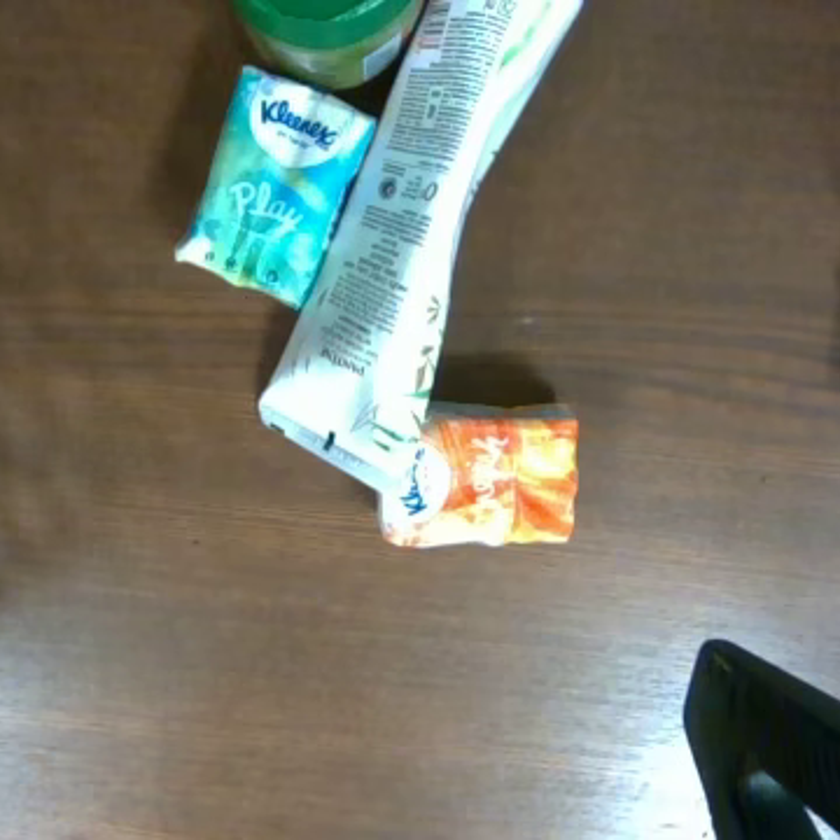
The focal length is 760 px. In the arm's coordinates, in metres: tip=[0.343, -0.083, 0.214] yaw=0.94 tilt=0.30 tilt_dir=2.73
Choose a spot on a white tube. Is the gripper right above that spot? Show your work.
White tube: at (346, 395)
Going straight down, the gripper lands at: (352, 432)
Offset right in the image: about -0.002 m
Offset up in the image: about 0.013 m
Image right, in the arm's axes = (cos(yaw), sin(yaw)) = (cos(0.94), sin(0.94)) = (0.590, 0.808)
Image up, in the arm's axes = (-sin(yaw), cos(yaw)) = (-0.808, 0.590)
Move = offset right * image right + offset up * image up = -0.002 * (0.590, 0.808) + 0.013 * (-0.808, 0.590) = (-0.012, 0.006) m
Target = tip + move = (0.343, -0.083) + (-0.012, 0.006) = (0.331, -0.077) m
Length of the move = sqrt((-0.012)^2 + 0.006^2) = 0.013 m
Lined up (within 0.02 m)? 0.013 < 0.02, so yes
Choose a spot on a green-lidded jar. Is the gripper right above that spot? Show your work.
Green-lidded jar: at (330, 38)
Going straight down, the gripper lands at: (352, 432)
Offset right in the image: about -0.007 m
Offset up in the image: about 0.125 m
Image right, in the arm's axes = (cos(yaw), sin(yaw)) = (cos(0.94), sin(0.94)) = (0.590, 0.808)
Image up, in the arm's axes = (-sin(yaw), cos(yaw)) = (-0.808, 0.590)
Move = offset right * image right + offset up * image up = -0.007 * (0.590, 0.808) + 0.125 * (-0.808, 0.590) = (-0.105, 0.068) m
Target = tip + move = (0.343, -0.083) + (-0.105, 0.068) = (0.238, -0.015) m
Length of the move = sqrt((-0.105)^2 + 0.068^2) = 0.125 m
Lined up (within 0.02 m)? 0.125 >= 0.02, so no
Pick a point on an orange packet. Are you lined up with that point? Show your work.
Orange packet: at (491, 477)
Going straight down, the gripper lands at: (352, 432)
Offset right in the image: about 0.053 m
Offset up in the image: about -0.018 m
Image right, in the arm's axes = (cos(yaw), sin(yaw)) = (cos(0.94), sin(0.94)) = (0.590, 0.808)
Image up, in the arm's axes = (-sin(yaw), cos(yaw)) = (-0.808, 0.590)
Move = offset right * image right + offset up * image up = 0.053 * (0.590, 0.808) + (-0.018) * (-0.808, 0.590) = (0.046, 0.032) m
Target = tip + move = (0.343, -0.083) + (0.046, 0.032) = (0.389, -0.051) m
Length of the move = sqrt(0.046^2 + 0.032^2) = 0.056 m
Lined up (within 0.02 m)? 0.056 >= 0.02, so no
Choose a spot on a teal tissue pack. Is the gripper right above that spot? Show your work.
Teal tissue pack: at (295, 141)
Going straight down, the gripper lands at: (352, 432)
Offset right in the image: about -0.021 m
Offset up in the image: about 0.103 m
Image right, in the arm's axes = (cos(yaw), sin(yaw)) = (cos(0.94), sin(0.94)) = (0.590, 0.808)
Image up, in the arm's axes = (-sin(yaw), cos(yaw)) = (-0.808, 0.590)
Move = offset right * image right + offset up * image up = -0.021 * (0.590, 0.808) + 0.103 * (-0.808, 0.590) = (-0.096, 0.044) m
Target = tip + move = (0.343, -0.083) + (-0.096, 0.044) = (0.247, -0.039) m
Length of the move = sqrt((-0.096)^2 + 0.044^2) = 0.106 m
Lined up (within 0.02 m)? 0.106 >= 0.02, so no
